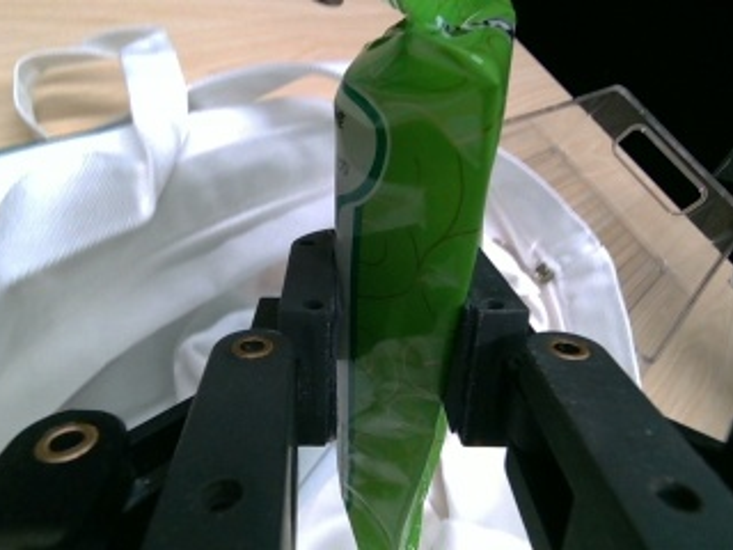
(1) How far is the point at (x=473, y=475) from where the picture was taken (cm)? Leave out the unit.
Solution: 23.3
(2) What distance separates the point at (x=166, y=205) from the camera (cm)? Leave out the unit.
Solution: 17.1
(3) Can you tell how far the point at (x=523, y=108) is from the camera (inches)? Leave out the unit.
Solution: 20.1
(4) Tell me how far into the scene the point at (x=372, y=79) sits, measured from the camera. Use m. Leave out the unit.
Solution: 0.070
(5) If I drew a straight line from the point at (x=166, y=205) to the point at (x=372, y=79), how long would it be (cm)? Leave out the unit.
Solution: 12.3
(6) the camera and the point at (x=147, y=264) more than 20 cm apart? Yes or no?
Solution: no
